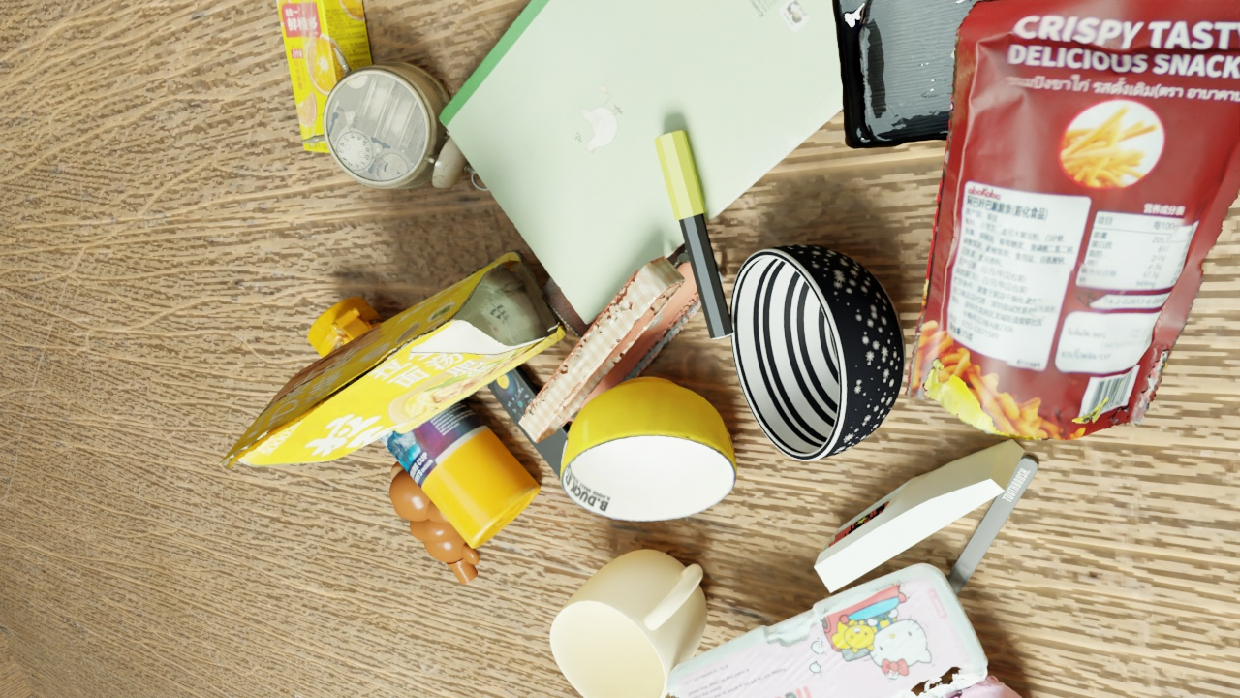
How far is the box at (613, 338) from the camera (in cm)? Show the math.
Endpoints: (690, 262), (536, 441)
Actual span ≈ 16.1 cm
Span in pixels = √((690 - 536)² + (441 - 262)²) = 236 px
Focal length ≈ 890 px
Depth = focal length × actual span / span in pixels = 890 × 16.1 / 236 = 60.7 cm
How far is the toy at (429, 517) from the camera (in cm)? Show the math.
Endpoints: (391, 482), (475, 577)
Actual span ≈ 11.7 cm
Span in pixels = √((475 - 391)² + (577 - 482)²) = 127 px
Depth = focal length × actual span / span in pixels = 890 × 11.7 / 127 = 82.0 cm
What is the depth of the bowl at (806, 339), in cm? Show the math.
Endpoints: (814, 245), (814, 460)
Actual span ≈ 12.2 cm
Span in pixels = 460 - 245 = 215 px
Depth = focal length × actual span / span in pixels = 890 × 12.2 / 215 = 50.5 cm
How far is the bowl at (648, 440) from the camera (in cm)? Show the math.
Endpoints: (560, 462), (736, 462)
Actual span ≈ 11.9 cm
Span in pixels = 736 - 560 = 176 px
Depth = focal length × actual span / span in pixels = 890 × 11.9 / 176 = 60.2 cm
